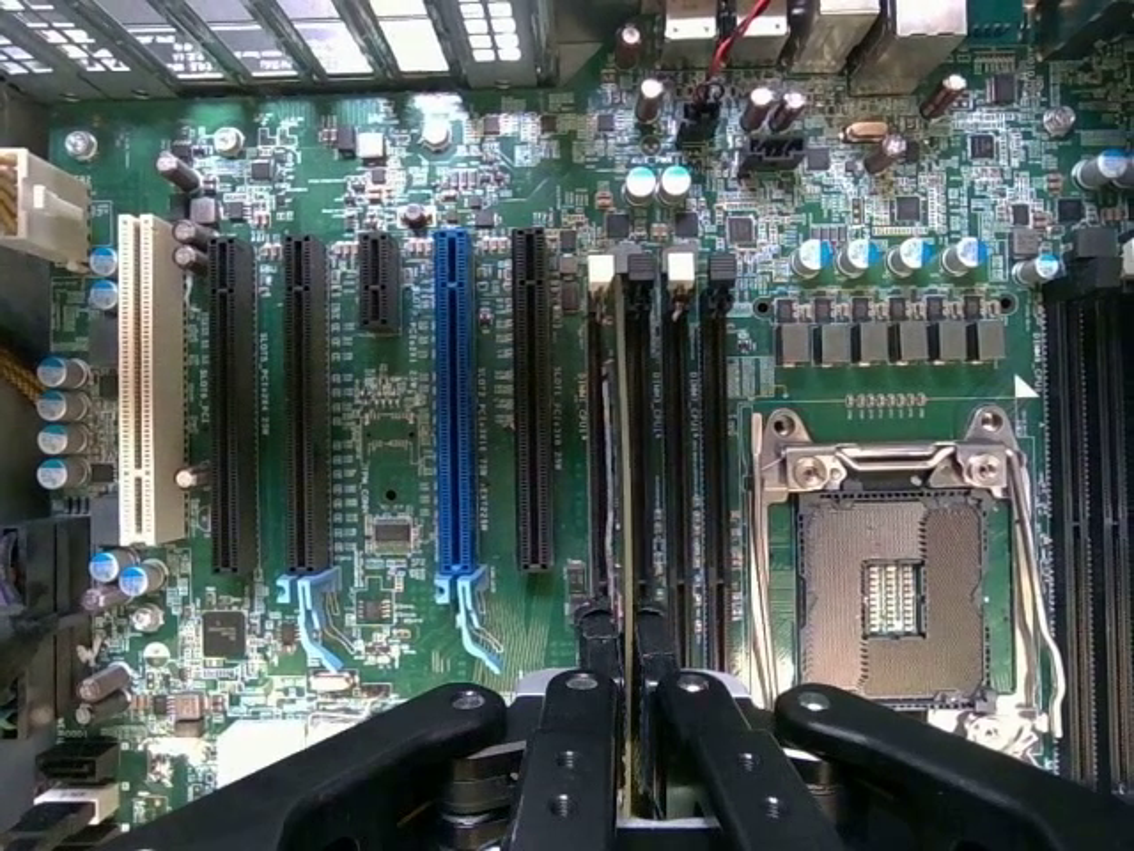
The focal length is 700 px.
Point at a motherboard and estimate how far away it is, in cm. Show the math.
Position in the image: (454, 371)
Edge pixels: (59, 451), (1042, 392)
Span in the image = √((1042 - 59)² + (451 - 392)²) = 985 px
True span ≈ 26.6 cm
Distance from the camera = focal length · true span / span in the image = 700 · 26.6 / 985 = 18.9 cm
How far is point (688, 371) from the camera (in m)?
0.188
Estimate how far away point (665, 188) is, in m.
0.183
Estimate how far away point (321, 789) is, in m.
0.078
